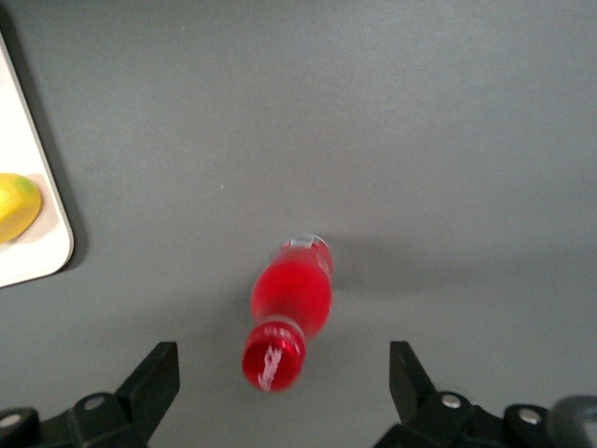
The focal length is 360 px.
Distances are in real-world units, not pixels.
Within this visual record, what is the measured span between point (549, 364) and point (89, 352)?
1.446 ft

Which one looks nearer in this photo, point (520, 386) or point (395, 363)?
point (395, 363)

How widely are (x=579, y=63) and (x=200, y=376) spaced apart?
1.434 feet

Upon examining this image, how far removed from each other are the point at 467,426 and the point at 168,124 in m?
0.314

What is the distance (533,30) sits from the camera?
0.293 metres

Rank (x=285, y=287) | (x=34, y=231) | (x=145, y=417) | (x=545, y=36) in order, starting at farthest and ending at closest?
(x=34, y=231)
(x=545, y=36)
(x=285, y=287)
(x=145, y=417)

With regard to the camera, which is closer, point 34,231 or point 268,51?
point 268,51

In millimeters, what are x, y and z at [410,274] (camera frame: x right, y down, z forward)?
(98, 46, 326)

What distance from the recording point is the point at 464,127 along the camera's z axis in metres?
0.307

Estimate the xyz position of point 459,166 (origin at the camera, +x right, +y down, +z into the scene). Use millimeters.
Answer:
(137, -51, 312)

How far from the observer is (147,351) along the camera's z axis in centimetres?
34.8

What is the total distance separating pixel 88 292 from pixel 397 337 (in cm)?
29.7

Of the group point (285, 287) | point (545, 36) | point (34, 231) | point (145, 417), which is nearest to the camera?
point (145, 417)

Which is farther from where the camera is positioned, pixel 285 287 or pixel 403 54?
pixel 403 54

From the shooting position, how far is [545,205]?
0.313 metres

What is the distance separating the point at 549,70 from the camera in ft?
0.975

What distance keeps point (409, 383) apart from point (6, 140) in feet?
1.283

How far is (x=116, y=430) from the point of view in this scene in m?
0.079

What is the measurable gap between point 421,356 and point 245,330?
167 millimetres

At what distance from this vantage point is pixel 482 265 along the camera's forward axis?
32.2 cm

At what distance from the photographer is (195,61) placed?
0.310m

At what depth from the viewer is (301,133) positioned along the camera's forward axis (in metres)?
0.314

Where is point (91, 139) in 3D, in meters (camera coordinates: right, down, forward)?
(-0.191, -0.077, 0.323)
